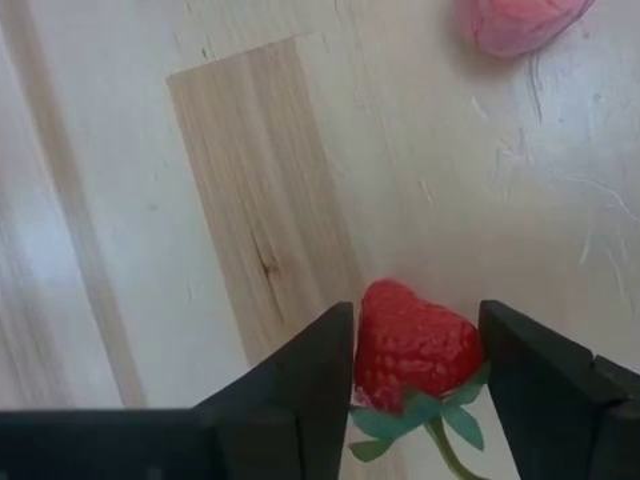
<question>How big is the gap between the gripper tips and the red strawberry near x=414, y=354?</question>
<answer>~0.016 m</answer>
